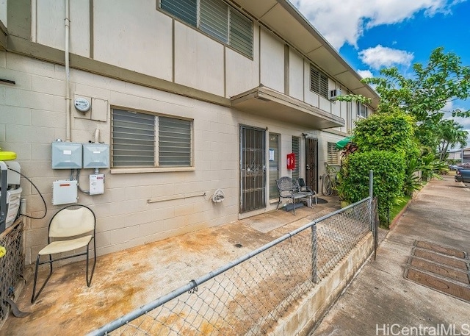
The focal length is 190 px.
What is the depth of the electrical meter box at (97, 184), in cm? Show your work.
Endpoints: (96, 173), (96, 194)
Real span: about 32.5 cm
Span in pixels = 194 - 173 = 21 px
Depth = focal length * real span / span in pixels = 190 * 32.5 / 21 = 294.0 cm
